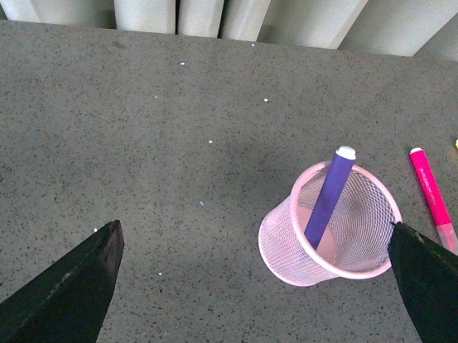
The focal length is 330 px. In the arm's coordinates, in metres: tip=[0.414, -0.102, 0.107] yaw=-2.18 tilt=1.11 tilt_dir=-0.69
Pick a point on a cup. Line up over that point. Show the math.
Cup: pixel (290, 255)
Spot straight below the gripper: (187, 325)
Offset right in the picture ≈ 0.068 m
Offset up in the picture ≈ 0.042 m
Picture right, in the arm's axes = (cos(yaw), sin(yaw)) = (cos(-2.18), sin(-2.18)) = (-0.572, -0.820)
Picture up, in the arm's axes = (-sin(yaw), cos(yaw)) = (0.820, -0.572)
Move = offset right × picture right + offset up × picture up = 0.068 × (-0.572, -0.820) + 0.042 × (0.820, -0.572) = (-0.004, -0.080) m
Target = tip + move = (0.414, -0.102) + (-0.004, -0.080) = (0.410, -0.182) m
Length of the move = √((-0.004)² + (-0.080)²) = 0.080 m
Already lined up (within 0.02 m)? 0.080 ≥ 0.02, so no
